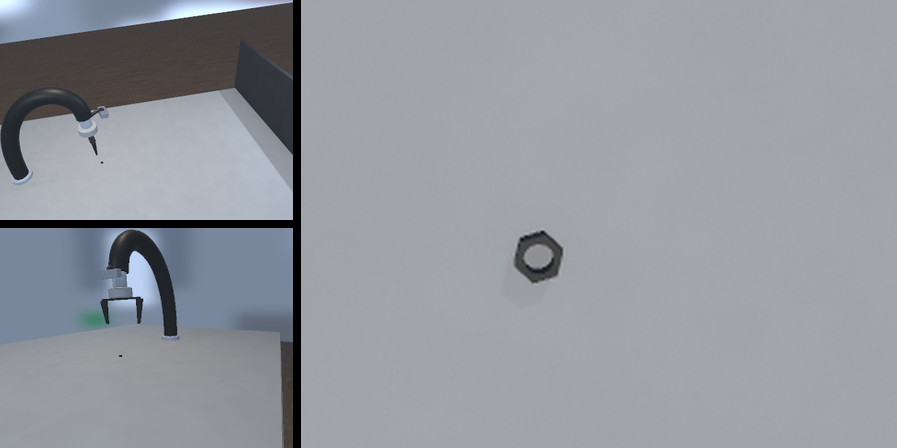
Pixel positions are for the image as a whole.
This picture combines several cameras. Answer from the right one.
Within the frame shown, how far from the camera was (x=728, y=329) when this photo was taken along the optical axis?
0.263m

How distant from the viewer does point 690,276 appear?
0.259 meters

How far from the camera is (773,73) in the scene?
25.1 centimetres

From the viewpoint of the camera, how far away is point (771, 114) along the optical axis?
25.3 cm

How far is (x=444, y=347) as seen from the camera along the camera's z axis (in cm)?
25.7

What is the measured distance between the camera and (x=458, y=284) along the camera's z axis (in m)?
0.254

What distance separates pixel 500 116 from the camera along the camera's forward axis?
0.811 feet

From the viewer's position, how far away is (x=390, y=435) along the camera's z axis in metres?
0.261

